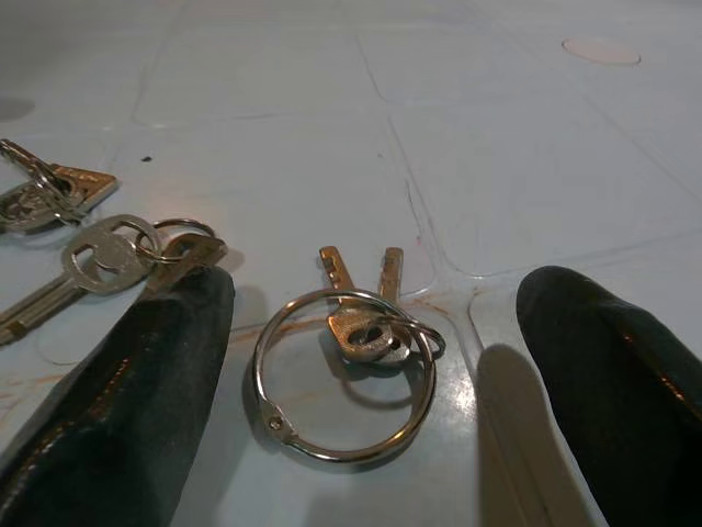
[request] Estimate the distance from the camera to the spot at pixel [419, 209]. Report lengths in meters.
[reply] 0.150 m.
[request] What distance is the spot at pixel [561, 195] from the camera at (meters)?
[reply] 0.160 m.
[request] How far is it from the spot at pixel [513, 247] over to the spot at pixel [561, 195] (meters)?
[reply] 0.038 m.
